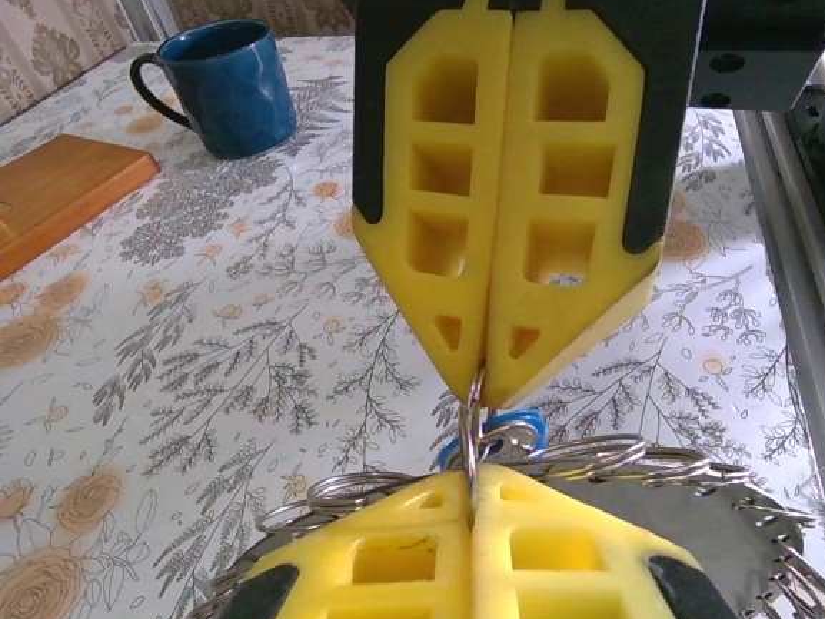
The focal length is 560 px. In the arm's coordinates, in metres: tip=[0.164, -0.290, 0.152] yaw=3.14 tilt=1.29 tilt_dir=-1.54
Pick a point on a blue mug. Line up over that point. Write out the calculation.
Blue mug: at (220, 65)
Going straight down, the gripper lands: below the picture
Error right in the picture ~ -0.185 m
Error up in the picture ~ 0.369 m
Picture right, in the arm's axes = (cos(yaw), sin(yaw)) = (cos(3.14), sin(3.14)) = (-1.000, 0.002)
Picture up, in the arm's axes = (-sin(yaw), cos(yaw)) = (-0.002, -1.000)
Move = error right * picture right + error up * picture up = -0.185 * (-1.000, 0.002) + 0.369 * (-0.002, -1.000) = (0.184, -0.369) m
Target = tip + move = (0.164, -0.290) + (0.184, -0.369) = (0.348, -0.659) m
Length of the move = sqrt(0.184**2 + (-0.369)**2) = 0.412 m
Lined up before moving (within 0.02 m)? 0.412 >= 0.02, so no
